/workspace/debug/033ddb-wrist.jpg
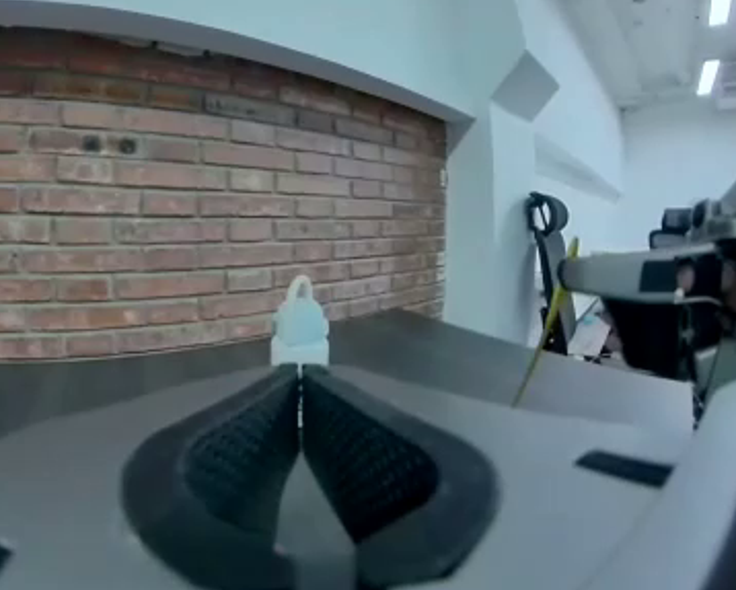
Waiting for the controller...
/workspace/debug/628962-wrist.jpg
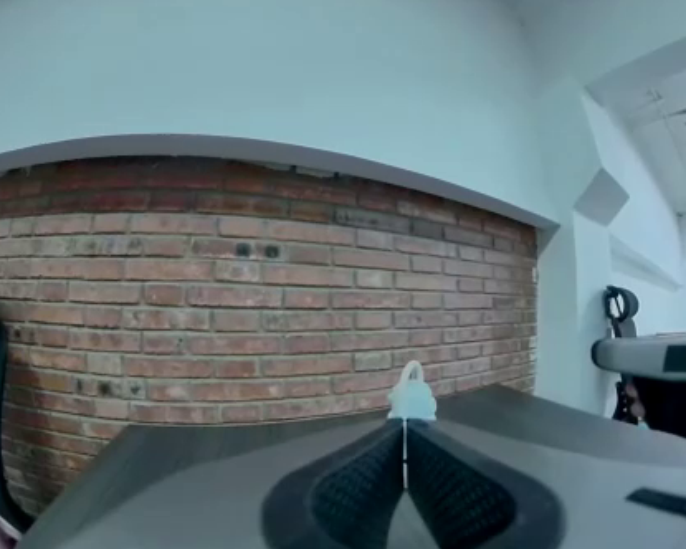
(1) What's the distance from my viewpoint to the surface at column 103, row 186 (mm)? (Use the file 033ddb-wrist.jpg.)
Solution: about 433mm
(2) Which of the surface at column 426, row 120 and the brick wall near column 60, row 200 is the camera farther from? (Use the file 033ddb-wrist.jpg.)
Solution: the surface at column 426, row 120
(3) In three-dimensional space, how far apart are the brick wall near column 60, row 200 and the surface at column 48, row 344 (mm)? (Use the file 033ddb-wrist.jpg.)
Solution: about 290mm
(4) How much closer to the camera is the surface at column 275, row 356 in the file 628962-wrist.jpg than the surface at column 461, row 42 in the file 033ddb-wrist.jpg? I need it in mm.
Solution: 269mm
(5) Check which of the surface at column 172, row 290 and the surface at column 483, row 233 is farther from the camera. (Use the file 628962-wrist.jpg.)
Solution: the surface at column 483, row 233
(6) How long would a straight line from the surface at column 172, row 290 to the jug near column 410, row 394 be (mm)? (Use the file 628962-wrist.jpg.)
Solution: about 592mm
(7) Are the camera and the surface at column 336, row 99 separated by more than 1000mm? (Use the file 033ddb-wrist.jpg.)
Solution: no
